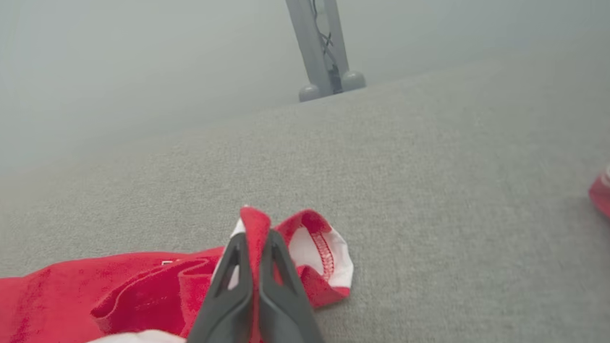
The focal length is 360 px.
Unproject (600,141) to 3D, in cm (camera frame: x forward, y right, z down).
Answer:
(24.1, 17.6, -1.7)

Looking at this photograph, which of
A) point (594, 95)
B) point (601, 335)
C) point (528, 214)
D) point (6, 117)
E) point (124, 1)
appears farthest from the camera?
point (6, 117)

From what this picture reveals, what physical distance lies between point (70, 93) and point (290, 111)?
1.933ft

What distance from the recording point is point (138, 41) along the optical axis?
63.7cm

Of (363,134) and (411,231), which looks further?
(363,134)

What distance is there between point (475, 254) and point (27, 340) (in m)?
0.27

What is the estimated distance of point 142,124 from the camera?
0.76 meters

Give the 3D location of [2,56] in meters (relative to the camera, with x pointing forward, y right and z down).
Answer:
(0.654, -0.609, -0.239)

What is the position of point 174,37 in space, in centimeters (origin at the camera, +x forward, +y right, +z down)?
(63.2, -23.3, -23.9)

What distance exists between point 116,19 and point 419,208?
2.050 feet

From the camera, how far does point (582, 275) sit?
17.7 centimetres

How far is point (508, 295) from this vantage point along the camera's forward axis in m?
0.18

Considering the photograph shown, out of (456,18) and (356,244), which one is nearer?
(356,244)

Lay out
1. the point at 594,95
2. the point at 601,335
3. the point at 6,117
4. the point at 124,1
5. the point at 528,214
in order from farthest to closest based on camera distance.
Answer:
the point at 6,117, the point at 124,1, the point at 594,95, the point at 528,214, the point at 601,335

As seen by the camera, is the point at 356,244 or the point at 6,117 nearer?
the point at 356,244

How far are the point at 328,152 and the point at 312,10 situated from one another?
399 mm

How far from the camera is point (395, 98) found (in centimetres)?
34.4

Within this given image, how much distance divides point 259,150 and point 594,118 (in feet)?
0.79

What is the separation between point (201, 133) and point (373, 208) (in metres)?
0.24

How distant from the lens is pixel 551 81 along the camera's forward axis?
30.6cm

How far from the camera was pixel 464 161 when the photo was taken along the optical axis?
0.25 m

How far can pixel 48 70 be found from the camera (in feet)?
2.21

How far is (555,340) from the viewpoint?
159 millimetres
